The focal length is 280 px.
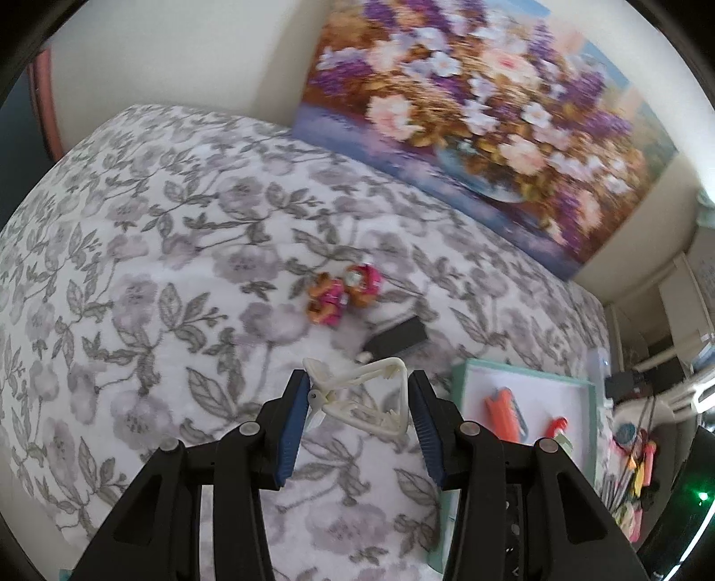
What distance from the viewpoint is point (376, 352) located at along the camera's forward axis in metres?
0.239

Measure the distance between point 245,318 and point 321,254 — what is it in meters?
0.112

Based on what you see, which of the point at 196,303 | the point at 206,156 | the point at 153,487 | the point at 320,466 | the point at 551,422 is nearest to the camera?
the point at 153,487

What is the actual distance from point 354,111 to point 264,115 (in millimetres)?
213

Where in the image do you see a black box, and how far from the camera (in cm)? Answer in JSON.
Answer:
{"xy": [396, 340], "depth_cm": 24.2}

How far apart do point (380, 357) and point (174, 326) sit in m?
0.201

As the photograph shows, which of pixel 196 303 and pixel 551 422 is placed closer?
pixel 196 303

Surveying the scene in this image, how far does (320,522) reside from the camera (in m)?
0.186

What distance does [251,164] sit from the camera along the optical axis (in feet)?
1.134

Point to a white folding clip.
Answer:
(362, 398)

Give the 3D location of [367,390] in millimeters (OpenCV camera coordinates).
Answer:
(11, 80, 254)

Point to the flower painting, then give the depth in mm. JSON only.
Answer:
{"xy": [483, 116], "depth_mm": 293}

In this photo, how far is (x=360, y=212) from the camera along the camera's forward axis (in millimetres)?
351

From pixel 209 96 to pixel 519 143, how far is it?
0.596m

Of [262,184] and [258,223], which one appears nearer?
[258,223]

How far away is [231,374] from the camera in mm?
225

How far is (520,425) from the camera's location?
25.5 centimetres

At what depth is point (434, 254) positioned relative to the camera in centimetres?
35.8

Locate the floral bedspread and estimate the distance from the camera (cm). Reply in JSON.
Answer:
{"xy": [157, 268], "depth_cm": 24.2}

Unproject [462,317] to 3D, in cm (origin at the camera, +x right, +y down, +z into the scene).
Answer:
(13.1, 1.3, 32.3)

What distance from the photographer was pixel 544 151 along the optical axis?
0.293 meters
